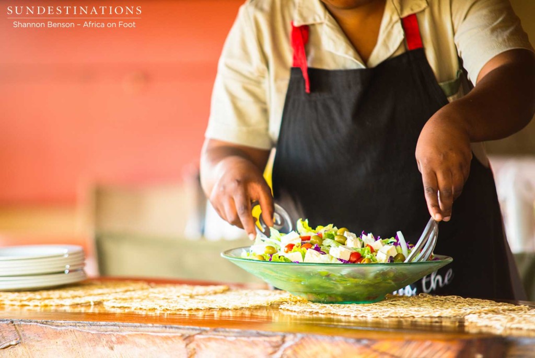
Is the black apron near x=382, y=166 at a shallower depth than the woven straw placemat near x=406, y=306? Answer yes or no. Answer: No.
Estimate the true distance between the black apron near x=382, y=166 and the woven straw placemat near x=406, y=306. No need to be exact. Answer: 0.4 m.
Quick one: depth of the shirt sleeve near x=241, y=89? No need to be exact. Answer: 1.7 m.
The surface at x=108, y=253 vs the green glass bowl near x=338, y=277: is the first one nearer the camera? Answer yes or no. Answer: No.
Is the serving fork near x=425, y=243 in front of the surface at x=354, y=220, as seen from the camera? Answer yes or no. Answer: Yes.
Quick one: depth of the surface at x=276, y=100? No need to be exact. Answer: 1.7 m.
